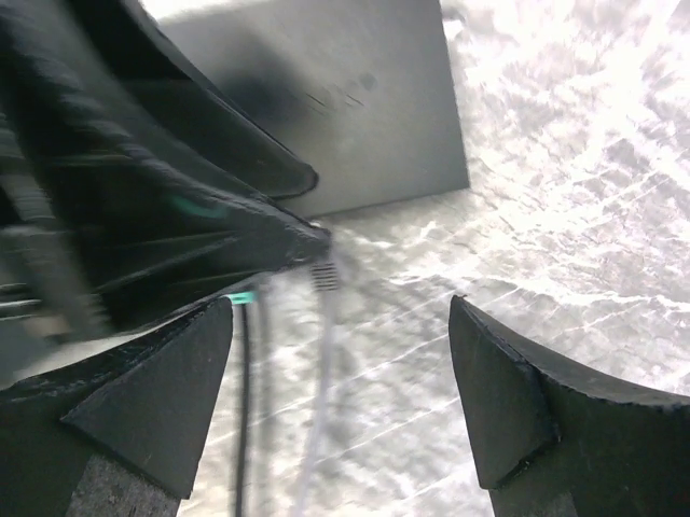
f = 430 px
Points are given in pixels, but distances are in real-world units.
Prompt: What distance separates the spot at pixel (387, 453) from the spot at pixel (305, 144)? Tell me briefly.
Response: Just about 16.7 centimeters.

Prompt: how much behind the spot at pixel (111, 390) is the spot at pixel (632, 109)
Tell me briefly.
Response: Roughly 12.8 centimeters farther from the camera.

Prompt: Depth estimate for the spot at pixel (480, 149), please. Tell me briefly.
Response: Depth: 21.1 centimeters.

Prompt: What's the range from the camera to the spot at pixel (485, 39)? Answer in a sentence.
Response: I'd estimate 20.5 centimeters.

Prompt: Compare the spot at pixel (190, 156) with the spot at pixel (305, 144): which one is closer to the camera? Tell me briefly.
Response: Should be the spot at pixel (190, 156).

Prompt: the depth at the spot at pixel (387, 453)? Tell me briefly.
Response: Roughly 22.9 centimeters from the viewpoint.

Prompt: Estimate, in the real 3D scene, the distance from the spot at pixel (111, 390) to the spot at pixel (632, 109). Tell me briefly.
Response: Looks like 24.1 centimeters.

